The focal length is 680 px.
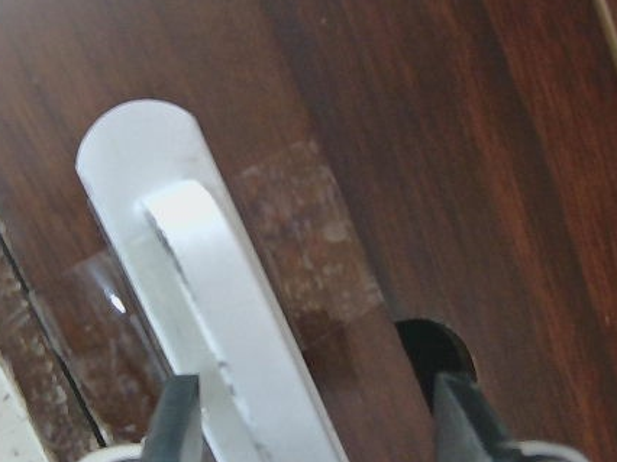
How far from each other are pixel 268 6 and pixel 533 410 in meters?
0.14

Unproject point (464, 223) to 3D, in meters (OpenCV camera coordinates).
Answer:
(0.044, -0.002, 0.194)

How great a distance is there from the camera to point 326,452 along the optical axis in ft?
0.46

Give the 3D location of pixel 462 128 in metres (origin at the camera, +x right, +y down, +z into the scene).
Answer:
(0.043, -0.029, 0.193)

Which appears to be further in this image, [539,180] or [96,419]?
[539,180]

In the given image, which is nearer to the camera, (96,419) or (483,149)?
(96,419)

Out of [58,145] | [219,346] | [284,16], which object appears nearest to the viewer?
[219,346]

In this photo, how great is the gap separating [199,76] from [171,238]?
51 mm

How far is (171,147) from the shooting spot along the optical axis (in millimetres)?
157

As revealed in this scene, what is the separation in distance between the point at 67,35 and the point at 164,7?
0.077 ft

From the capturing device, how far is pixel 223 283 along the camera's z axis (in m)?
0.13

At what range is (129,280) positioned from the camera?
15.7 centimetres

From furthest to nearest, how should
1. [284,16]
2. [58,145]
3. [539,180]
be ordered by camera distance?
1. [539,180]
2. [284,16]
3. [58,145]

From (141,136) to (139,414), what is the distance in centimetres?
6.6

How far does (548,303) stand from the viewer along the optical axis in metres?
0.20

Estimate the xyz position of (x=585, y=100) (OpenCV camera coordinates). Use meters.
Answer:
(0.081, -0.038, 0.204)

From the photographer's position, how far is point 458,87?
192mm

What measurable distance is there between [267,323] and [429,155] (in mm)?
80

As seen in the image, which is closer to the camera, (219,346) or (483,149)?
(219,346)

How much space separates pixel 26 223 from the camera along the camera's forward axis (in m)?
0.15

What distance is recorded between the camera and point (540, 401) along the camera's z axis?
0.20 meters

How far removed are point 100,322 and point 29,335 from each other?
0.69 inches

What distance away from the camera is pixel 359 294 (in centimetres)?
17.9
